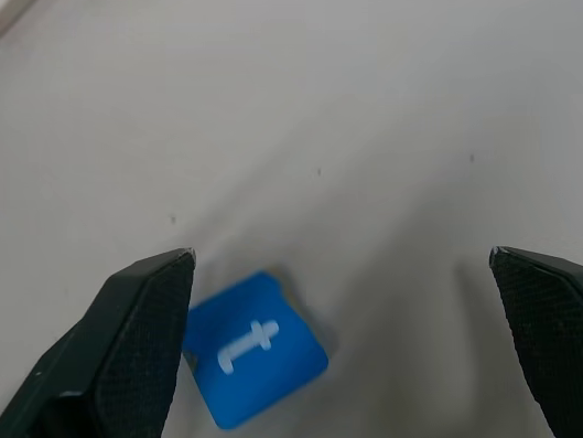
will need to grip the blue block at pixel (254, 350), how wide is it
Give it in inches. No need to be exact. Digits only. 1
